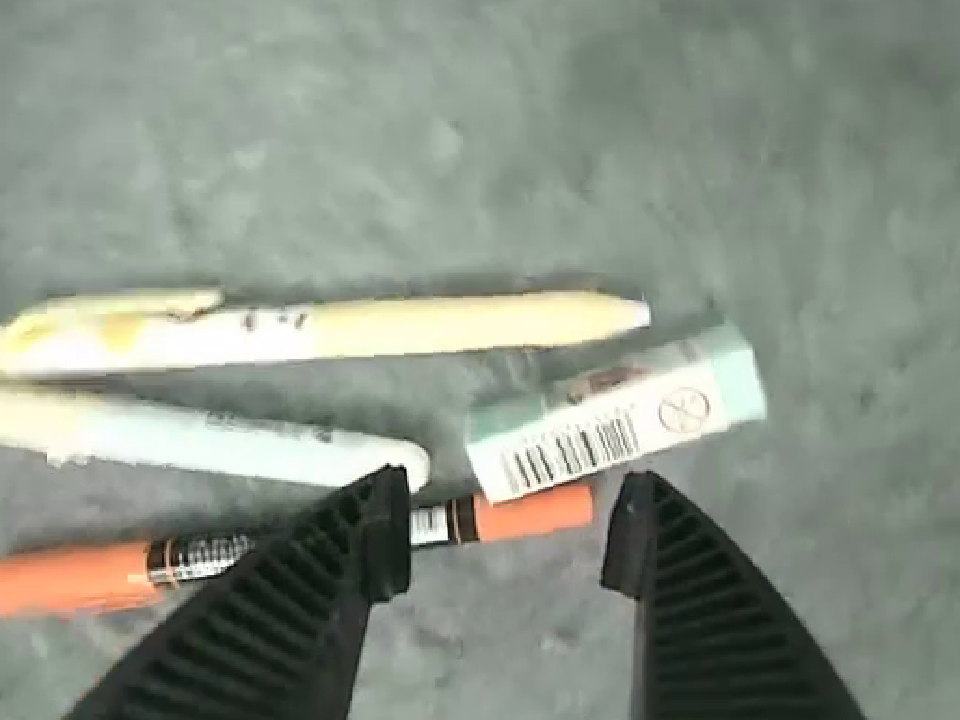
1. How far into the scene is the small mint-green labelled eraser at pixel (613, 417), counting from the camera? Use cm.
around 17.0 cm
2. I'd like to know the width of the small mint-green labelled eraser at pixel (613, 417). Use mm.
around 20 mm
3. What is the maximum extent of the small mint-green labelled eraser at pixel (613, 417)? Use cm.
around 6.1 cm
